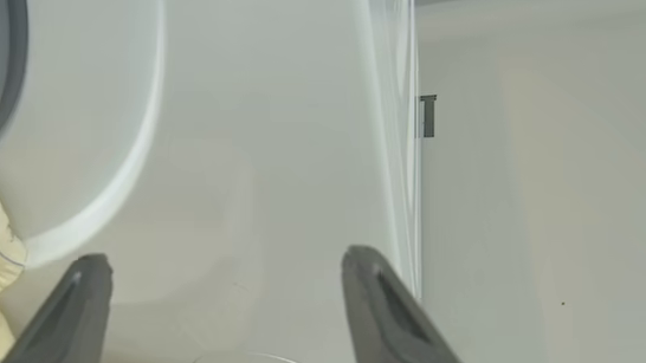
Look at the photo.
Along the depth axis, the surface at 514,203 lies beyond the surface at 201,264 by 29.2 cm.
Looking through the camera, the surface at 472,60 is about 76.7 cm away.
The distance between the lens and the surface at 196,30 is 20.6 cm.
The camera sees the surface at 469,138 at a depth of 67.8 cm.
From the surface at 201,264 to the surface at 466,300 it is 30.3 cm.
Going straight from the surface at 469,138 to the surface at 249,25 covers 51.1 cm.
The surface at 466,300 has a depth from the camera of 54.0 cm.
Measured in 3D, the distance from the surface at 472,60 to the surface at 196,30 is 61.4 cm.
